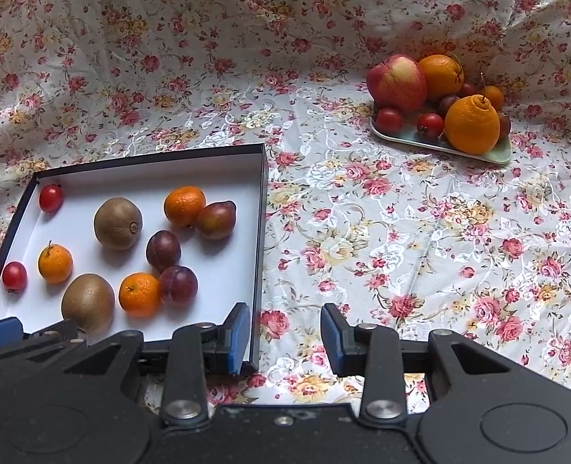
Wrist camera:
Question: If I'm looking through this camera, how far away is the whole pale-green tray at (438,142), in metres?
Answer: Around 0.376 m.

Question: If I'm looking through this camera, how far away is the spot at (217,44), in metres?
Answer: Around 0.442 m.

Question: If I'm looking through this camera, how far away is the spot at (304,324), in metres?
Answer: Around 0.277 m.

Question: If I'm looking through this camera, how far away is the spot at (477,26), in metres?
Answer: Around 0.345 m.

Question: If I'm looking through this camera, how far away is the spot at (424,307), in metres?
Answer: Around 0.273 m.

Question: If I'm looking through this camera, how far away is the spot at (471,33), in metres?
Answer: Around 0.354 m.

